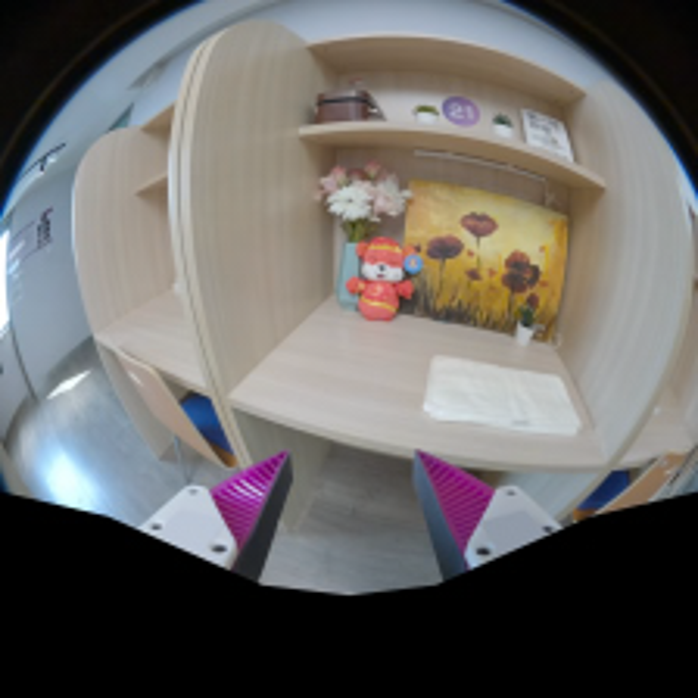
From where the picture was taken, the table @ (328, 391) is about 49.1 centimeters away.
The camera sees the towel @ (500, 394) at a depth of 47.1 centimeters.
The 3D distance between the table @ (328, 391) and the towel @ (500, 394) comes to 33.3 centimeters.
The spot at (459, 132) appears at a camera distance of 37.6 centimeters.
The spot at (138, 232) appears at a camera distance of 79.8 centimeters.
The distance from the spot at (191, 185) to the spot at (322, 363) is 42.0 centimeters.
